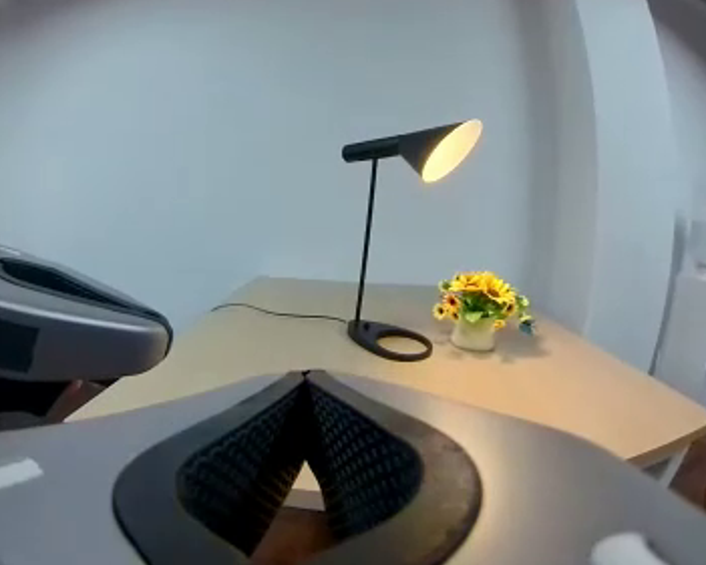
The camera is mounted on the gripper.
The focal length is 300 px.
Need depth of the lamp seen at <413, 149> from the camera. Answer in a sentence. The lamp seen at <413, 149> is at a depth of 536mm.
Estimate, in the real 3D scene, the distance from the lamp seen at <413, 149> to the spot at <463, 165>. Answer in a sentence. Measured point to point, the lamp seen at <413, 149> and the spot at <463, 165> are 745mm apart.
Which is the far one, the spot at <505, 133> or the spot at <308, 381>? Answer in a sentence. Between the spot at <505, 133> and the spot at <308, 381>, the greater distance from the camera belongs to the spot at <505, 133>.
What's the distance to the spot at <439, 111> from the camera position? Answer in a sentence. The depth at the spot at <439, 111> is 1106mm.
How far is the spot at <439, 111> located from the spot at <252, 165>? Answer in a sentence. The distance separating the spot at <439, 111> and the spot at <252, 165> is roughly 804mm.
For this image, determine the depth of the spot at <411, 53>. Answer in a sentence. The camera is separated from the spot at <411, 53> by 1040mm.
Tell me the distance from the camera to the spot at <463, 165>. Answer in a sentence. Looking through the camera, the spot at <463, 165> is about 1162mm away.
